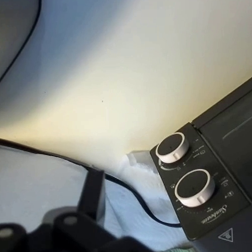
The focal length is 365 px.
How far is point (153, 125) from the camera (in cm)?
51.1
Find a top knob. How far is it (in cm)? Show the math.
Pixel: (172, 148)
Opposite edges: (161, 160), (185, 136)
Span in pixels = √((185 - 161)² + (160 - 136)²) = 34 px
Actual span ≈ 4.1 cm
Distance from the camera = focal length × actual span / span in pixels = 365 × 4.1 / 34 = 44.0 cm
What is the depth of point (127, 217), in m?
0.563
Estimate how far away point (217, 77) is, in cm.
48.9
